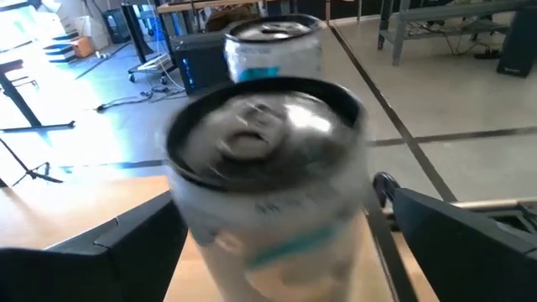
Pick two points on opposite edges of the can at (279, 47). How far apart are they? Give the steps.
Real size ≈ 5.5 cm
Opposite edges: (225, 50), (320, 45)
Size in the image = √((320 − 225)² + (50 − 45)²) = 95 px
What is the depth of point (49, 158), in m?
2.222
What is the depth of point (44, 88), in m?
3.541
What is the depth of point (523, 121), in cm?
200.3
